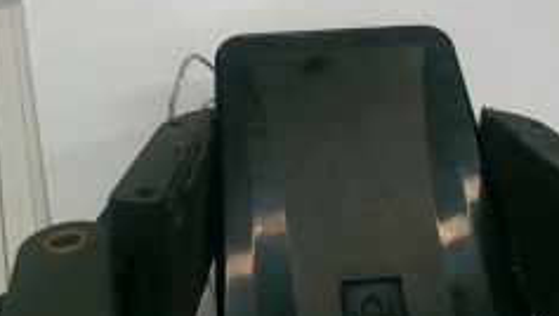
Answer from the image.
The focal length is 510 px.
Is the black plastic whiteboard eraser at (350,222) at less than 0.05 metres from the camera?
nope
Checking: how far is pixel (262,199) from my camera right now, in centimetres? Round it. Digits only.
9
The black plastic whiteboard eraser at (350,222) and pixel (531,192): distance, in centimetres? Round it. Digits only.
3
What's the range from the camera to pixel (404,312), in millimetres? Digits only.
77
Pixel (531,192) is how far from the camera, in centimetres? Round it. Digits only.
8
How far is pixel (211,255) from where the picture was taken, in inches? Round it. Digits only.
4
